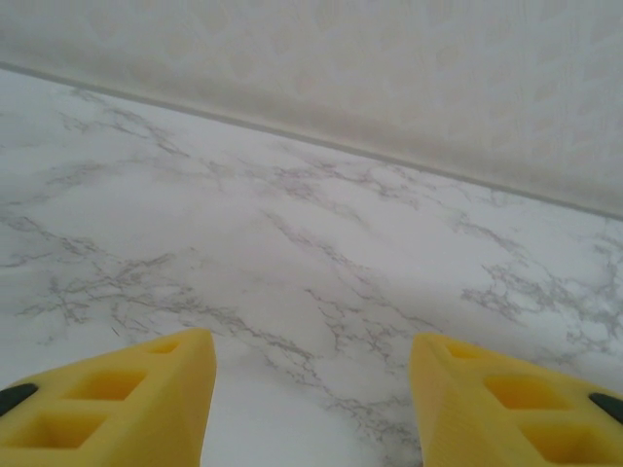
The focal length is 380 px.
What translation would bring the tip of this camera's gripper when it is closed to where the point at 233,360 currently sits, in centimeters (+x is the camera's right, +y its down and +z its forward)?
(-5.2, 5.5, 15.6)

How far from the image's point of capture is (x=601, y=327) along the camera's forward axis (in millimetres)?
393

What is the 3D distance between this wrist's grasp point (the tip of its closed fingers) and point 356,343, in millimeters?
204

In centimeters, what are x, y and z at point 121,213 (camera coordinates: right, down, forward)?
(-14.5, -1.4, 29.1)

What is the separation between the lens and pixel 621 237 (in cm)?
52.0

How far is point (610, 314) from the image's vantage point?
410mm

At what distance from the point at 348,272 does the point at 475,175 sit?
29.0 centimetres

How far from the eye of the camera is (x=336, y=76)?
39.1 centimetres

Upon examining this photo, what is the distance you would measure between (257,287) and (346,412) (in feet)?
0.35

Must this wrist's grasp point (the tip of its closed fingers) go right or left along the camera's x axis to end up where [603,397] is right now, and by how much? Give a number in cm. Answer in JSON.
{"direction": "right", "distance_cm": 4.8}

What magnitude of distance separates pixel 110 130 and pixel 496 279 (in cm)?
39.6

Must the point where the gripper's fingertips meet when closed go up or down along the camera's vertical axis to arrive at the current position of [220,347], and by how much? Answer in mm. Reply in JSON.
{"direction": "down", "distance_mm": 48}

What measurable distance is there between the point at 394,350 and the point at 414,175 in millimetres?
226

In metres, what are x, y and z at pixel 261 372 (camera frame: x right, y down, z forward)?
(-0.032, 0.093, 0.253)

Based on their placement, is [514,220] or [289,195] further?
[514,220]

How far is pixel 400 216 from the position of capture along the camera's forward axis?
15.55 inches

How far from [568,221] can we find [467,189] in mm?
157

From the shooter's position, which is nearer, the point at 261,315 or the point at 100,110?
the point at 261,315

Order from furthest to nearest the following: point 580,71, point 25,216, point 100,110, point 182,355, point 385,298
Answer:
1. point 580,71
2. point 100,110
3. point 385,298
4. point 25,216
5. point 182,355

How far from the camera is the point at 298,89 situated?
402 millimetres

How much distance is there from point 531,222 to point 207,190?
39.1 cm

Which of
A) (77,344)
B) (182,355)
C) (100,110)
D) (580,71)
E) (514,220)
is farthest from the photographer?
(514,220)

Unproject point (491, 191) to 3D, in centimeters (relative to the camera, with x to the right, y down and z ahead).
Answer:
(23.0, -5.2, 48.3)

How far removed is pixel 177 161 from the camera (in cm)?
34.2

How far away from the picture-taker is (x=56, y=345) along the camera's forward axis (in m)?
0.22

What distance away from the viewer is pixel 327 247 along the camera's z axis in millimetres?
338
